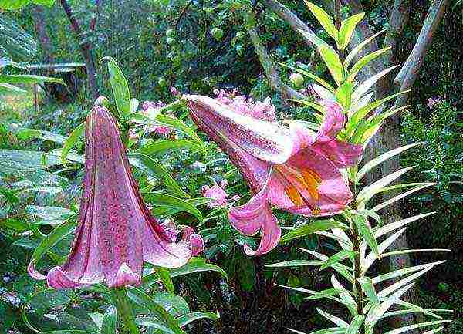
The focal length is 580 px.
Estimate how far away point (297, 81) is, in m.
2.578
